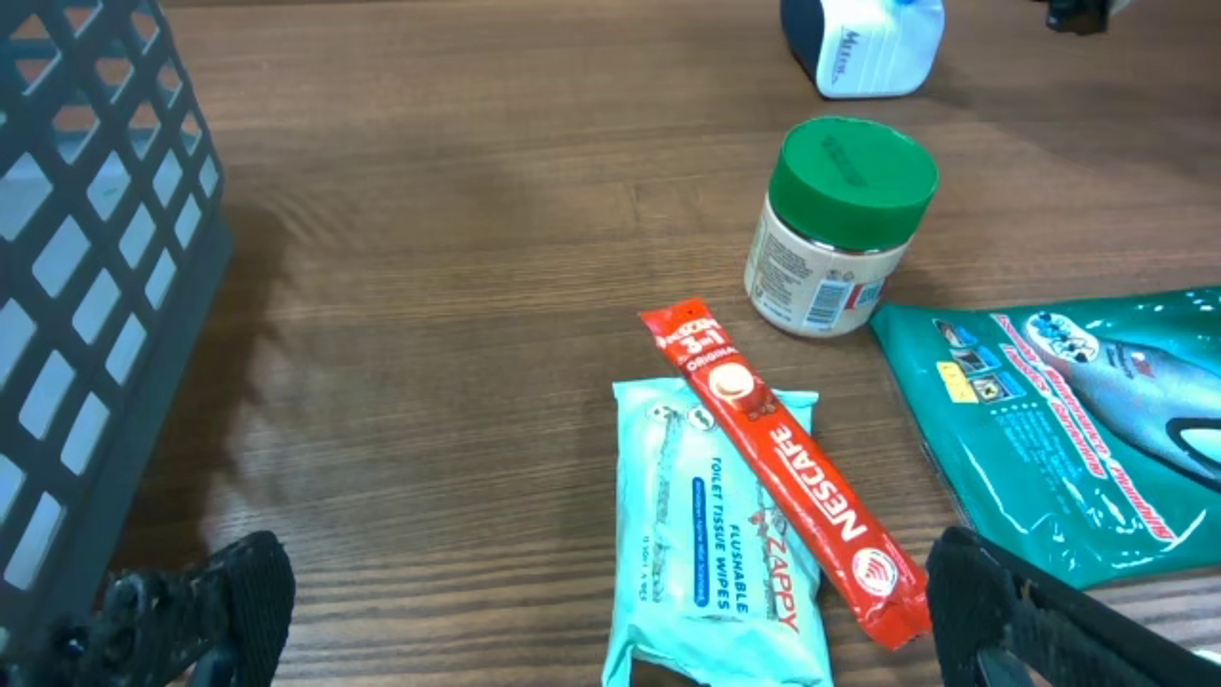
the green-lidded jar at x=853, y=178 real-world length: 10.0 cm
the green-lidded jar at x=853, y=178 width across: 6.2 cm
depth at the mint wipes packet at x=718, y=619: 18.8 cm
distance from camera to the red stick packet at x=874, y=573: 19.9 cm
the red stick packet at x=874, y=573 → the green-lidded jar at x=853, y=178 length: 15.2 cm
